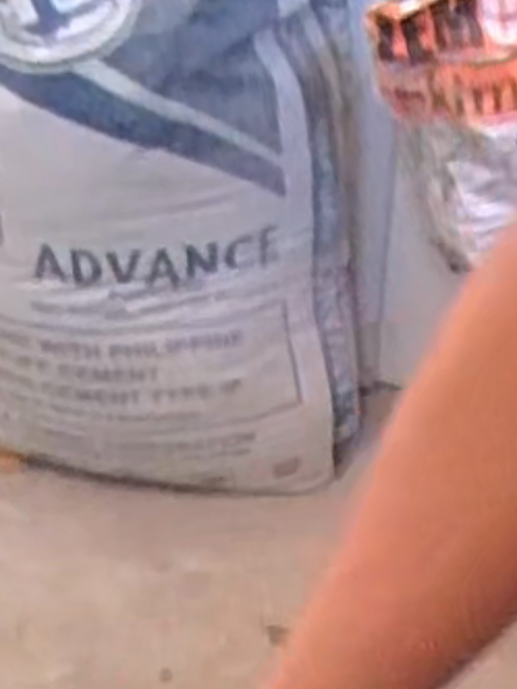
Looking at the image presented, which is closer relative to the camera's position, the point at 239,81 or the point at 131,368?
the point at 239,81

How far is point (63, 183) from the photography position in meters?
0.875

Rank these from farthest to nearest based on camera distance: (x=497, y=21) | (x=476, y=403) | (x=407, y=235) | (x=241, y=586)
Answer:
1. (x=407, y=235)
2. (x=241, y=586)
3. (x=497, y=21)
4. (x=476, y=403)

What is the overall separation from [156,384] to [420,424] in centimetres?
55.8

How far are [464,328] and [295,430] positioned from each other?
0.576m

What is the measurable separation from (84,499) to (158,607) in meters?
0.146

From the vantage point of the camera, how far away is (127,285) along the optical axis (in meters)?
0.913

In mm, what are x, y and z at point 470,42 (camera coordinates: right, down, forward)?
(131, -186, 786)

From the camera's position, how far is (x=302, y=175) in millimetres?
914

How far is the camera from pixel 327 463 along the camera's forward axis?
988 mm

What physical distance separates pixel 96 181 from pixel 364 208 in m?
0.225

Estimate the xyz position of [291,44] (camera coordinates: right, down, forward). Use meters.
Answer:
(0.023, -0.202, 0.868)

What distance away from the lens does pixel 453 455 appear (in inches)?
15.35

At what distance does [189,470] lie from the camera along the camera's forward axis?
1.003 m

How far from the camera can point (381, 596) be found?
15.17 inches

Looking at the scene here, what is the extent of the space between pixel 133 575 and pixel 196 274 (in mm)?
232

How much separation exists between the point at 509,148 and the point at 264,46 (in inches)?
6.90

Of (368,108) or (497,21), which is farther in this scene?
(368,108)

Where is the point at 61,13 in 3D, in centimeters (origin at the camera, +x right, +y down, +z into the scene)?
(-12.6, -21.2, 83.3)

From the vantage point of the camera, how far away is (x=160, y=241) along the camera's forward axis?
895 millimetres

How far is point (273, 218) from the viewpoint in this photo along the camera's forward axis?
0.912m

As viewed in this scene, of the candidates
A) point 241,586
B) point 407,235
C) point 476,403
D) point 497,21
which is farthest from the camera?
point 407,235

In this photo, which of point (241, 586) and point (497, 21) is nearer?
point (497, 21)
